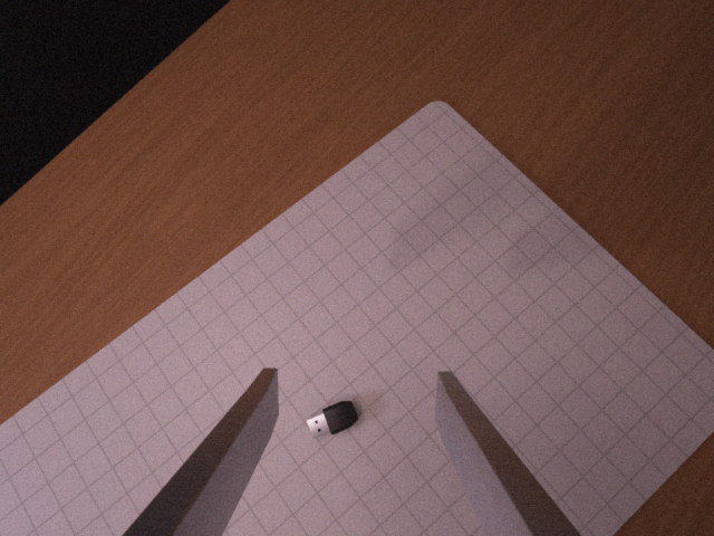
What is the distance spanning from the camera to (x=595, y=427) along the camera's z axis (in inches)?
10.71

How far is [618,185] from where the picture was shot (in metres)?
0.321

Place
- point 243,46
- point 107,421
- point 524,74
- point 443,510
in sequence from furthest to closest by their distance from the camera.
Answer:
point 243,46 > point 524,74 > point 107,421 > point 443,510

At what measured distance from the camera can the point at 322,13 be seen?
38.4 cm

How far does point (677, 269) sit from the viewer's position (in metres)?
0.301

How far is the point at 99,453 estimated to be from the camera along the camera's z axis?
11.14 inches

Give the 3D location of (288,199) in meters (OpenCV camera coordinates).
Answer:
(-0.053, -0.053, 0.332)

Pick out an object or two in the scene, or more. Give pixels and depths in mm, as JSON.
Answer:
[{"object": "plug", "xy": [334, 419], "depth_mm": 272}]

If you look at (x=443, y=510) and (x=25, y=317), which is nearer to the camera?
(x=443, y=510)

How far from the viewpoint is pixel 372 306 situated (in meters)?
0.302

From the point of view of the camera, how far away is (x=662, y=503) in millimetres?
260

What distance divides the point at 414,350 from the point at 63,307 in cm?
25.7

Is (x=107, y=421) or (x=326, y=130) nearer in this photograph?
(x=107, y=421)

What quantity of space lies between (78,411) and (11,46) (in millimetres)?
412

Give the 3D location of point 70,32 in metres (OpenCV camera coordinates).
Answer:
(-0.329, -0.270, 0.495)

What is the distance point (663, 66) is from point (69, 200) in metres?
0.489

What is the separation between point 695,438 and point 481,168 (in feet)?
0.734

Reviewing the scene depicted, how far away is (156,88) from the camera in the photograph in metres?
0.369
